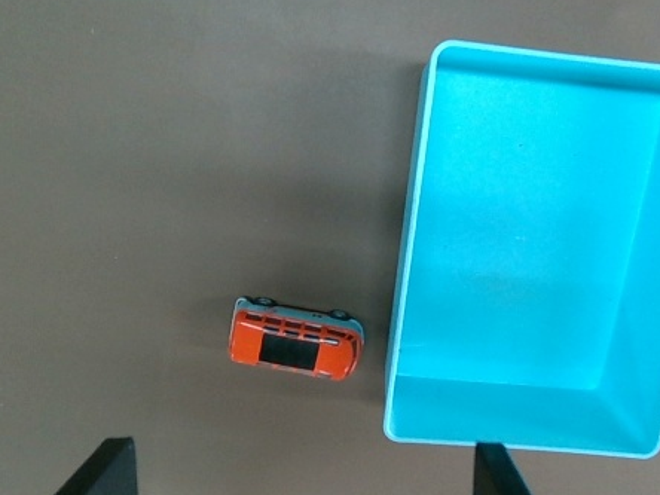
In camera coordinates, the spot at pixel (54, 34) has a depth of 49.3 cm.
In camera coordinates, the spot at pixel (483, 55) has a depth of 43.4 cm.
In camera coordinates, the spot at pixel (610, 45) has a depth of 48.9 cm.
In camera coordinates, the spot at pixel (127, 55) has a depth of 49.7 cm.
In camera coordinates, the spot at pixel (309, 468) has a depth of 60.1 cm.
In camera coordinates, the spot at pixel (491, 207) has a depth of 52.4 cm.
